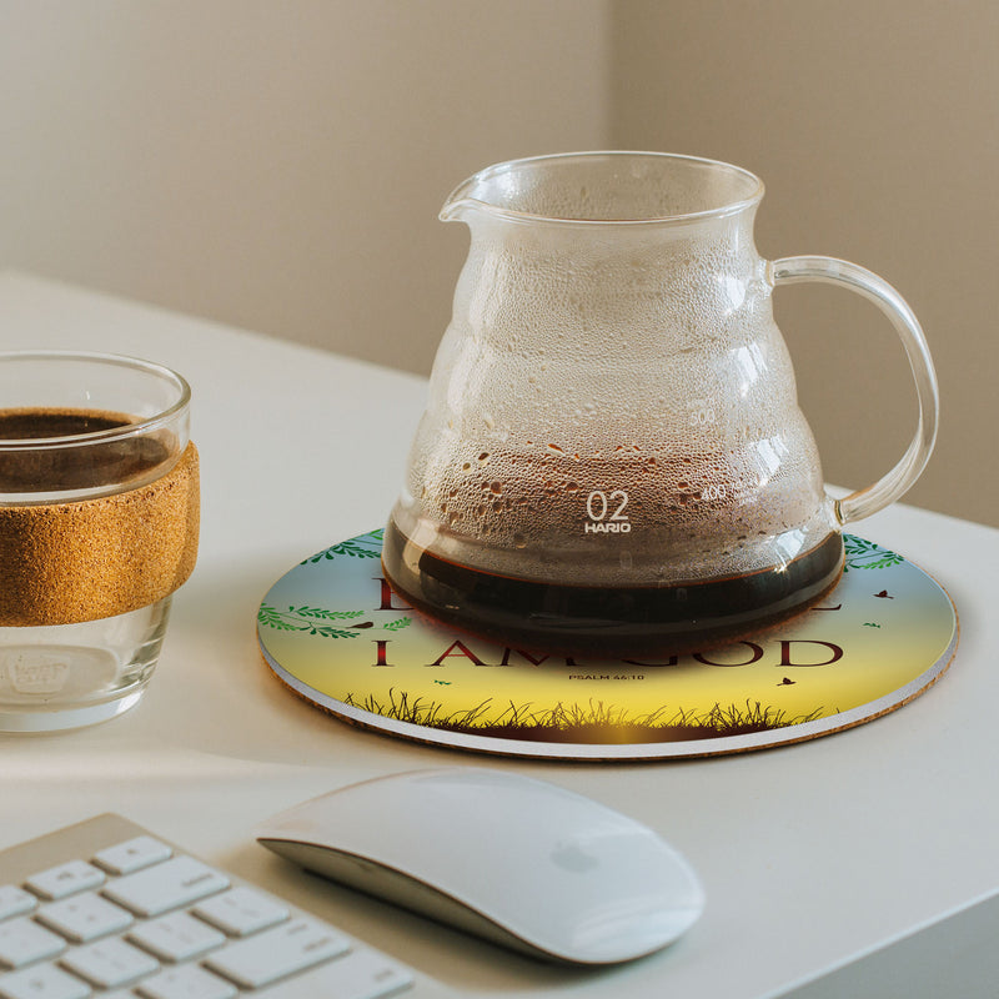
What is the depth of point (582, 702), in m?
0.767
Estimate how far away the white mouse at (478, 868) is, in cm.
66.5
